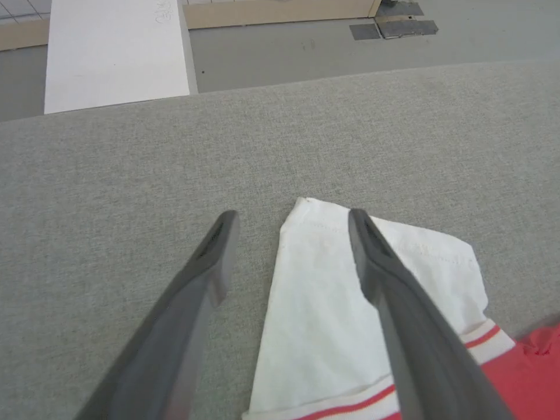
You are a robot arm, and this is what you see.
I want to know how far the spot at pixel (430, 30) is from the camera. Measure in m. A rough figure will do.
0.74 metres
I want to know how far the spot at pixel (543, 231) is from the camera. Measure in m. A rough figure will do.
0.20 metres
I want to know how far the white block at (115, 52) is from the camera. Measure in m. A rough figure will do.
0.45 metres
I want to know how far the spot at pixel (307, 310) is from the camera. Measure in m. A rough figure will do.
0.17 metres
